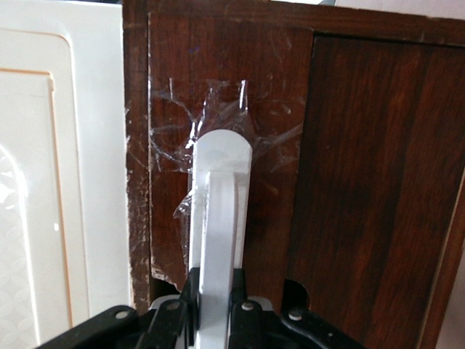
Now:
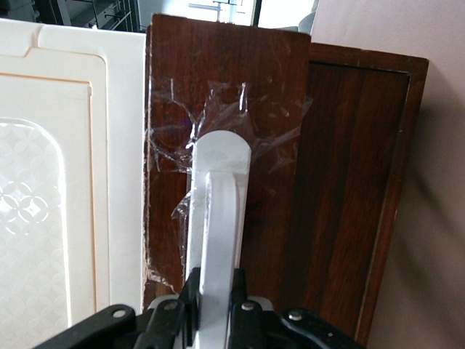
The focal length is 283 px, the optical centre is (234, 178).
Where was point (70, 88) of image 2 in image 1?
[25, 81]
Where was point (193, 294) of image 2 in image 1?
on the gripper
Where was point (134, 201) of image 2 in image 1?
[116, 228]
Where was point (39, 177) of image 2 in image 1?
out of view
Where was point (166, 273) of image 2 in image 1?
moved
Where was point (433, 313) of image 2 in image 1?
out of view
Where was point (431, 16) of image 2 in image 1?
out of view
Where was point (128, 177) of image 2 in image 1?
[108, 197]
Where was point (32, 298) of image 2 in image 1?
out of view
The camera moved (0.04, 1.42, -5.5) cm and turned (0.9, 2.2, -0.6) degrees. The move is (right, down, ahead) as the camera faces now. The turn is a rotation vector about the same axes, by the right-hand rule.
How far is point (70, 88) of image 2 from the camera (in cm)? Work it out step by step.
In image 1: (25, 81)
Lens distortion: small
With the camera's turn undone = (25, 81) rotated by (-0.9, -2.2, 0.6) degrees = (10, 81)
Disparity in x = 10 − 70 = -60 px
Pixels from centre = 10 − 234 = -224 px
Depth = (focal length × move right − pixels from centre × move ahead) / disparity = (283 × 0.04 − (-224) × (-5.5)) / (-60) = (11.32 − 1232) / (-60) = -1220.68 / (-60) = 20.3 cm
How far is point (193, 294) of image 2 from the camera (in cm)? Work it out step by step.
In image 1: it moves with the camera, so can't triangulate
Depth by eye ≈ 12.8 cm
